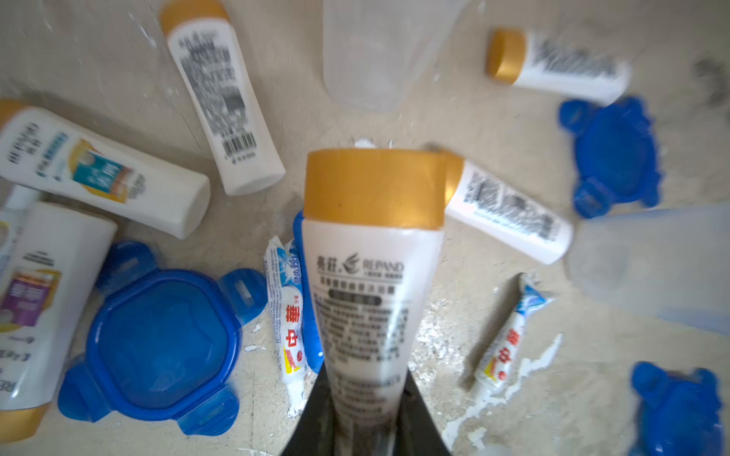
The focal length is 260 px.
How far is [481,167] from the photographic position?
0.22 m

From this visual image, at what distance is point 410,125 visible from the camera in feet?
0.68

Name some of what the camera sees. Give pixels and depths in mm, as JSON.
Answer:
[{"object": "gold-capped bottle", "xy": [370, 244], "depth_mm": 62}]

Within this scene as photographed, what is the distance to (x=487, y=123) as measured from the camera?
0.719 ft

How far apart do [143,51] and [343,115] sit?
0.14 metres

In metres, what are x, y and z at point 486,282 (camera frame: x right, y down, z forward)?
(0.101, 0.044, 0.211)

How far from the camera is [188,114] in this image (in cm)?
17.8

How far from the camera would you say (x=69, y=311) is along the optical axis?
147 millimetres

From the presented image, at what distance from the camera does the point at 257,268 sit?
0.594 ft

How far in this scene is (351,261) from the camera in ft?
0.21

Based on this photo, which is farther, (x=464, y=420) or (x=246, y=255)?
(x=464, y=420)

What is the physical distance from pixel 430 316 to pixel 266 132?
173 mm

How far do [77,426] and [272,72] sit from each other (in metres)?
0.25

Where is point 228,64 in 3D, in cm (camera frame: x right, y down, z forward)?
(-8.4, -9.5, 16.0)

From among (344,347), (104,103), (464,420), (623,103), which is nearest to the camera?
(344,347)

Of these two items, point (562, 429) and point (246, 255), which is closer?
point (246, 255)

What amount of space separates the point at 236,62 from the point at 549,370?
0.33 meters

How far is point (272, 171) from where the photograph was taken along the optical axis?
16.3cm
